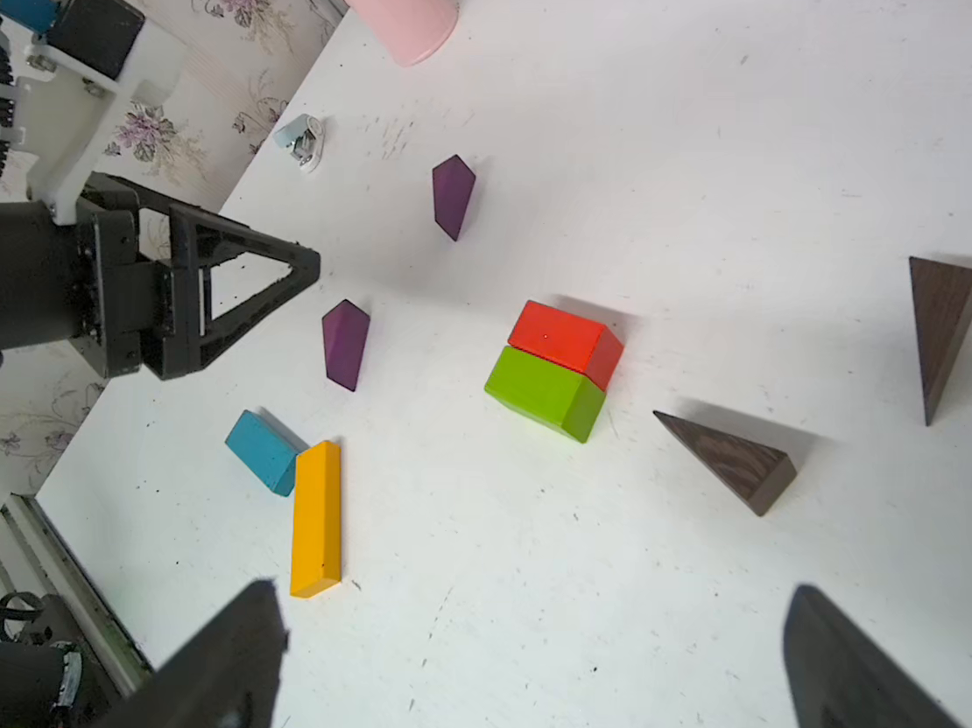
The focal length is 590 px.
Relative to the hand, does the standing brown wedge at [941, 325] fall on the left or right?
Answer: right
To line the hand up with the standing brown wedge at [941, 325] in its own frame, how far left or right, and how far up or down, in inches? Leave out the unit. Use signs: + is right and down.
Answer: (7.0, 1.5)
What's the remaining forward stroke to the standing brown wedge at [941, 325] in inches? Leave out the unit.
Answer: 6.1
